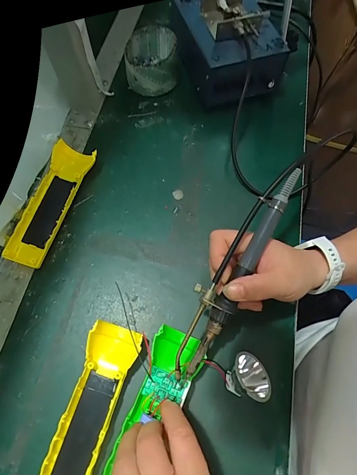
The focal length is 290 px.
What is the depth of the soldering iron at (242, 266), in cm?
26.1
